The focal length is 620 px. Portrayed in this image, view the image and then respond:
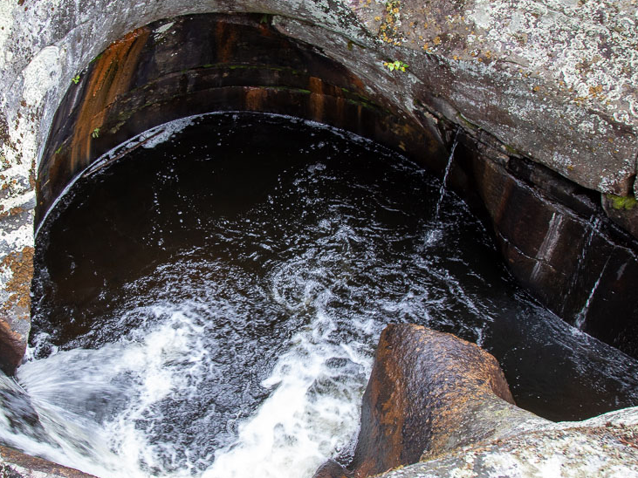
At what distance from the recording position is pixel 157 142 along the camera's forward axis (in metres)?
7.18

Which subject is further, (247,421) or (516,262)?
(516,262)

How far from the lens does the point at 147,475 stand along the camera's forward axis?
14.3 feet

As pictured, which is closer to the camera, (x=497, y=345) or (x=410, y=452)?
(x=410, y=452)

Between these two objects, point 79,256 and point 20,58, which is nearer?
point 20,58

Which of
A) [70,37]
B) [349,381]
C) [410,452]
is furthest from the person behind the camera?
[349,381]

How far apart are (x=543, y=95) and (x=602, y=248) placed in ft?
4.44

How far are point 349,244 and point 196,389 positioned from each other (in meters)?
2.18

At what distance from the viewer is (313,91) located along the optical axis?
7231 mm

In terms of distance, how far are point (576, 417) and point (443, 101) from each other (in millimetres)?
2735

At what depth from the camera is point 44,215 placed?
587 centimetres

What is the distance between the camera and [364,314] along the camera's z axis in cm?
573

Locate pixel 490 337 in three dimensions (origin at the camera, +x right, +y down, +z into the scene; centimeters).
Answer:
(149, 87, 568)

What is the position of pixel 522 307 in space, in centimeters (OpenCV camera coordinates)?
(184, 63, 594)

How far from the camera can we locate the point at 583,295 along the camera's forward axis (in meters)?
5.53

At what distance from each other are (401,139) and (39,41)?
162 inches

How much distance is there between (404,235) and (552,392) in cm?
200

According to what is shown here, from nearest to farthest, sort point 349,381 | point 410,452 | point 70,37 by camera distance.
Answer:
point 410,452
point 70,37
point 349,381

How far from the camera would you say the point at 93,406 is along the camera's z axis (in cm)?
468

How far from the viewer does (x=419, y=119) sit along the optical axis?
617 cm

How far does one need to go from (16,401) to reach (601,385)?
450 centimetres

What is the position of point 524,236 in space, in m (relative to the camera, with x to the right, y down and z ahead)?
(1.80, -0.02, 5.77)

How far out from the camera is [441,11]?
4895 millimetres
